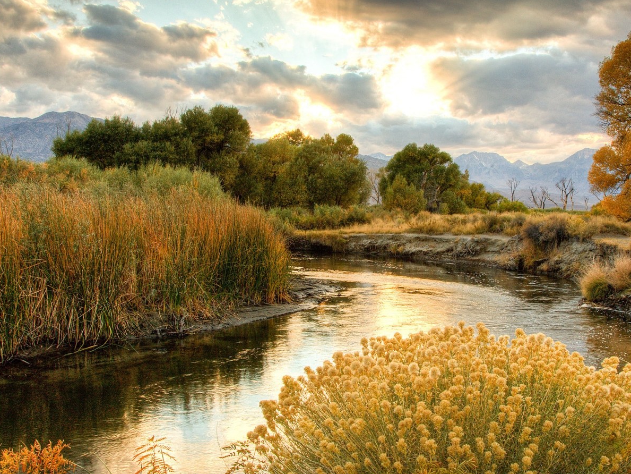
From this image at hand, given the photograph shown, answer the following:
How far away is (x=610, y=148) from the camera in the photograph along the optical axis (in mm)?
24268

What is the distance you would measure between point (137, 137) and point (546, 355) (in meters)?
33.1

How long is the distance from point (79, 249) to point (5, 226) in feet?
3.56

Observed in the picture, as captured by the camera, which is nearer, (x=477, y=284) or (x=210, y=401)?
(x=210, y=401)

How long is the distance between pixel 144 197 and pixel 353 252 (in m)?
17.8

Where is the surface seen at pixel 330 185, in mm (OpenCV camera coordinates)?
(1504, -4697, 44286)

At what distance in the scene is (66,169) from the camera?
17246 mm

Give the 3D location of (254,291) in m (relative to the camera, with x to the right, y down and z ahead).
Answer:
(-1.36, 1.25, 11.17)

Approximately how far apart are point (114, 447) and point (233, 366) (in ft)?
8.52

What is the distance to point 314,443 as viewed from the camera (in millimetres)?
2748

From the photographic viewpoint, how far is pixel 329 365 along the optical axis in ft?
10.4

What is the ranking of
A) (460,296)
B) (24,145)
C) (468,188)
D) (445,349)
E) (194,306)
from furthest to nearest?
(468,188), (24,145), (460,296), (194,306), (445,349)

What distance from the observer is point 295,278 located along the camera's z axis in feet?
50.1

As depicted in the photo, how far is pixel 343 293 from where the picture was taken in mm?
13462

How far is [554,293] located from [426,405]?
12963 mm

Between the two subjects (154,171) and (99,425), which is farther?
(154,171)

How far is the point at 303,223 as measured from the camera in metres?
34.7

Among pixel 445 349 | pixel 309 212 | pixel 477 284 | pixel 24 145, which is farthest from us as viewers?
pixel 309 212

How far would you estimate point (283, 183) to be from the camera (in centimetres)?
4316

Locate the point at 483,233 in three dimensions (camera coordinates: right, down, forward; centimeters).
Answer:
(917, -18, 2585)

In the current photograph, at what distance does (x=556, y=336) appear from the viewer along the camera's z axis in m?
8.52

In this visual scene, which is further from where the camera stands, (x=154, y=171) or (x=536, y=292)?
(x=154, y=171)

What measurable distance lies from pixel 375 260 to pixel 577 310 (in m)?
13.2
